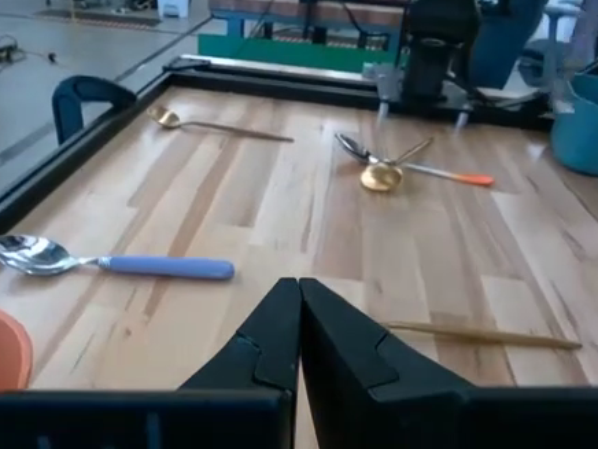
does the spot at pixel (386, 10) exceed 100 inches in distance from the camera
No
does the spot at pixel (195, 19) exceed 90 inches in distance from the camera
Yes
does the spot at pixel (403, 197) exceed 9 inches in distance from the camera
Yes
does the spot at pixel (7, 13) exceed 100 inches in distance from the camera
Yes
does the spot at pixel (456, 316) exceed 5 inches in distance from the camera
Yes
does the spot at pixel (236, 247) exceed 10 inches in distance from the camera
Yes
